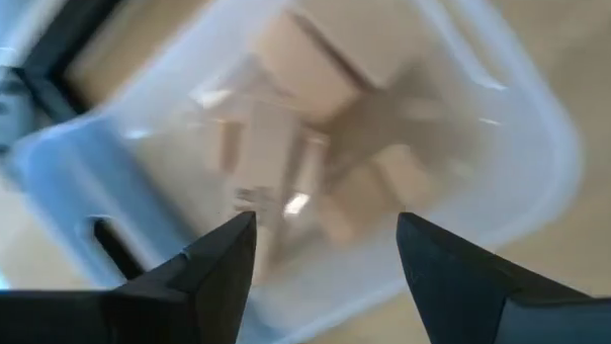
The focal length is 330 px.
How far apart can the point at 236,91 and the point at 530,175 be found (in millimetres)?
176

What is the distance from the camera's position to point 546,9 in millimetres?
161

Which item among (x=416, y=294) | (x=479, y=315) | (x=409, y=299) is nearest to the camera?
(x=479, y=315)

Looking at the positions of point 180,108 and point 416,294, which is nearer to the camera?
point 416,294

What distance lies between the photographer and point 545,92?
0.554 ft

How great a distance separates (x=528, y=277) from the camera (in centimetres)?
6.5

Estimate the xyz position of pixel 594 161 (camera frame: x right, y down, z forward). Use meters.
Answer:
(0.151, -0.006, 0.171)

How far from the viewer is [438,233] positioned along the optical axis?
8.8 centimetres

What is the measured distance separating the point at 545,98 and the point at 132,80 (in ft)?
0.806

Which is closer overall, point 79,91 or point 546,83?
point 546,83

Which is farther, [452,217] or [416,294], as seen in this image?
[452,217]

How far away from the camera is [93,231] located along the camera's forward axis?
0.579 ft

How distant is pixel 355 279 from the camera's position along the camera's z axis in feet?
0.701

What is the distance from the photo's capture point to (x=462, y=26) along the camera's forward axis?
0.170 m

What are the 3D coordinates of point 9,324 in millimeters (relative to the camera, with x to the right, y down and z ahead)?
(-32, 17, 35)

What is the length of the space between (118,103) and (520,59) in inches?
9.53

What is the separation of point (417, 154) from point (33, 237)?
30.0 cm

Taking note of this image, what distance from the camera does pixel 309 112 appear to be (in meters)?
0.177

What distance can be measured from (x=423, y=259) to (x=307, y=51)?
4.87 inches

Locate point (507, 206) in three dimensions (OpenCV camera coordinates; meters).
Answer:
(0.114, 0.020, 0.185)

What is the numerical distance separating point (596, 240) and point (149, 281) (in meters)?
0.223

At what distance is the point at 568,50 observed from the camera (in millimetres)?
163

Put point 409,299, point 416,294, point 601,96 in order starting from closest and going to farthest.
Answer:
point 416,294, point 601,96, point 409,299
